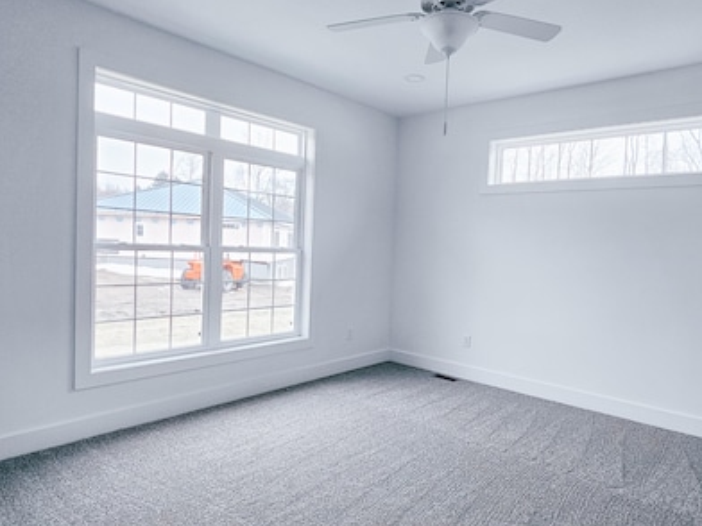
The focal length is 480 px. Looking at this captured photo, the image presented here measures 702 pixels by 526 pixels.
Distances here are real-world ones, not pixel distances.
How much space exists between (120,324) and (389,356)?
275 cm

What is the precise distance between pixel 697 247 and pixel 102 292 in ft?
13.4

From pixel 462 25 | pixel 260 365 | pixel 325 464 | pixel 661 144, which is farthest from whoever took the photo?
pixel 260 365

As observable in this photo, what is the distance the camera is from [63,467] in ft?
9.28

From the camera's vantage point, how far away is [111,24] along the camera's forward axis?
3.20m

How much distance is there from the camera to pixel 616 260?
3.60 meters

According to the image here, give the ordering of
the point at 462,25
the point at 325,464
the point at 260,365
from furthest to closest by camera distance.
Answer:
the point at 260,365, the point at 325,464, the point at 462,25

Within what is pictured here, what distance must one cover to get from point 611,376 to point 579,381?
0.27m

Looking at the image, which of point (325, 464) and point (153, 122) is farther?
point (153, 122)

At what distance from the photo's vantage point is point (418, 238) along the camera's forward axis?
4994 mm

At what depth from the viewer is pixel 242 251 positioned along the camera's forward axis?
408cm

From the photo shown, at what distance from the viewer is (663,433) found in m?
3.23

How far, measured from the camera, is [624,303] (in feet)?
11.7

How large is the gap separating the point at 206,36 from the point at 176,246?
4.84ft

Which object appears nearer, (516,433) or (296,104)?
(516,433)

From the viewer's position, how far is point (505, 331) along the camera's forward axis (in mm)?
4287

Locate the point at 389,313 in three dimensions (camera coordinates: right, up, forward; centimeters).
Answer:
(45, -56, 527)

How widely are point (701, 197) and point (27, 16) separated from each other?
4361mm

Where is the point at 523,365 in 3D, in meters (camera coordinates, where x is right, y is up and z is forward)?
(1.56, -0.92, 4.16)

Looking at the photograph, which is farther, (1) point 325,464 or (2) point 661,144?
(2) point 661,144

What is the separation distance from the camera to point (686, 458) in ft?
9.29

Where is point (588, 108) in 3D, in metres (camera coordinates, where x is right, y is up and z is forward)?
(1.96, 1.27, 3.76)

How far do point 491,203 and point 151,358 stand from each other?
309 cm
